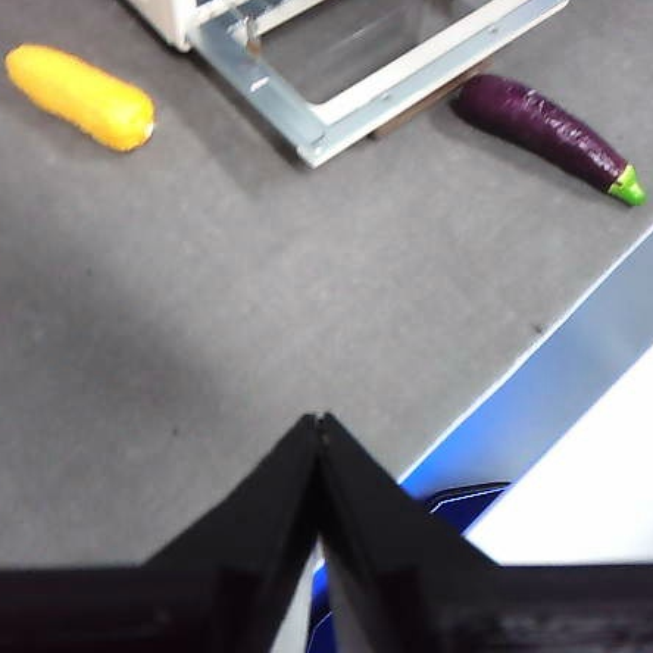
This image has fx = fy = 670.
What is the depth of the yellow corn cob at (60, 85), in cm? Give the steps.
Physical span ≈ 13.1 cm
Edge pixels: (5, 58), (152, 131)
Apparent span = √((152 - 5)² + (131 - 58)²) = 164 px
Depth = focal length × physical span / apparent span = 670 × 13.1 / 164 = 53.5 cm
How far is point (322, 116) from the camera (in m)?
0.501
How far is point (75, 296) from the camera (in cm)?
46.8
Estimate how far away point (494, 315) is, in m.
0.488
